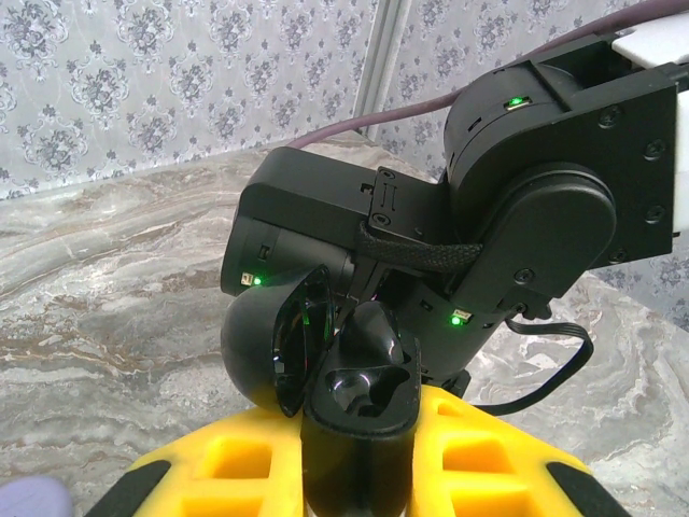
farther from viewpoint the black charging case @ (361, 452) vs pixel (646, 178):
pixel (646, 178)
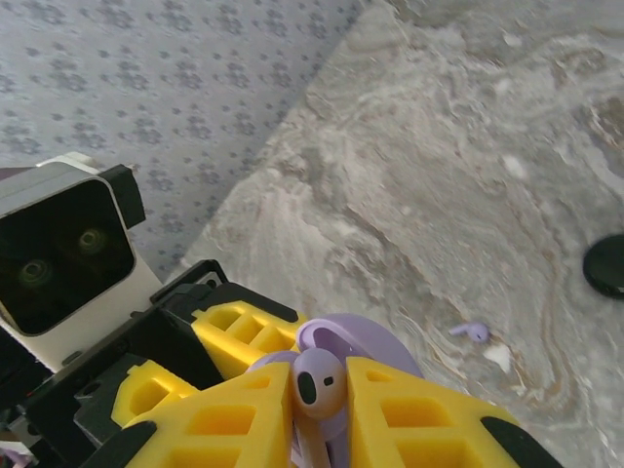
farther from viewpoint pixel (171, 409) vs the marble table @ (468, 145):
the marble table @ (468, 145)
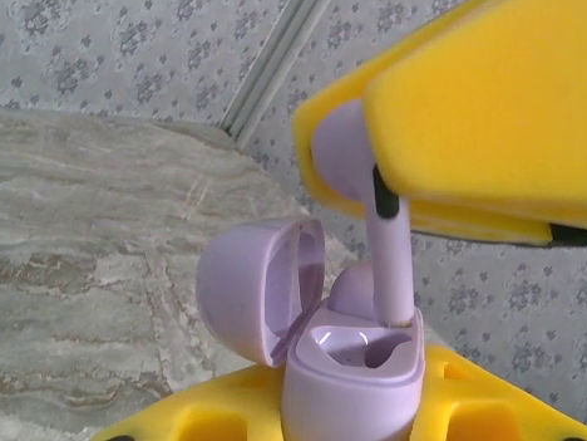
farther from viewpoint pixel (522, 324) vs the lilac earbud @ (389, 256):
pixel (522, 324)
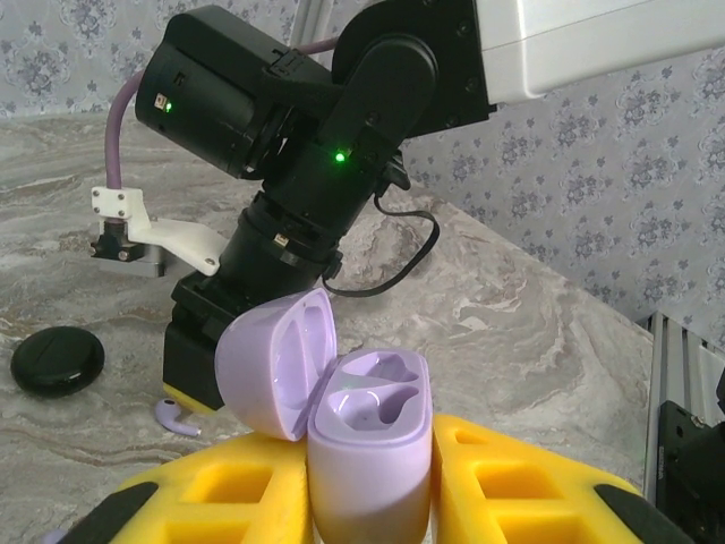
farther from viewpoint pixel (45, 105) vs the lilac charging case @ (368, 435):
pixel (45, 105)
